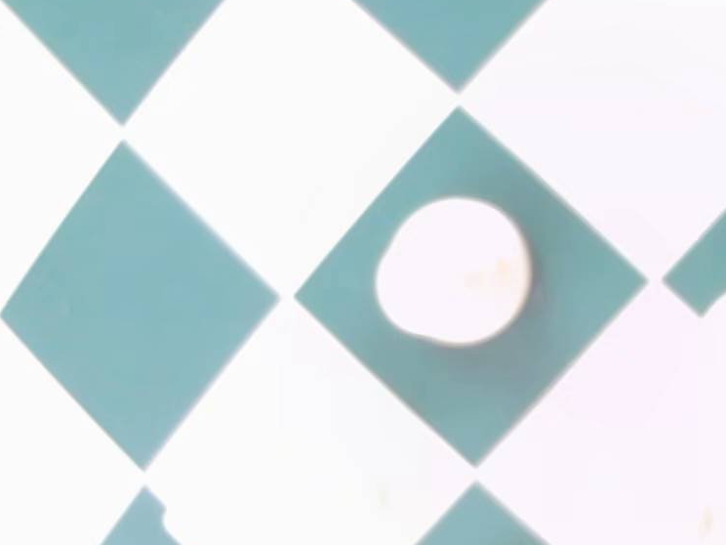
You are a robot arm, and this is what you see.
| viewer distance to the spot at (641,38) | 16.2 centimetres. |
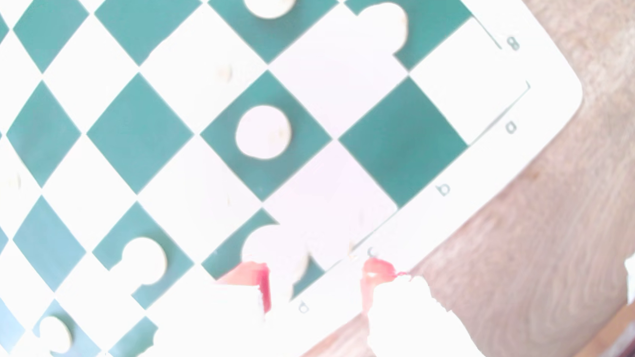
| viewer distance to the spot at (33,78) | 17.3 centimetres. |
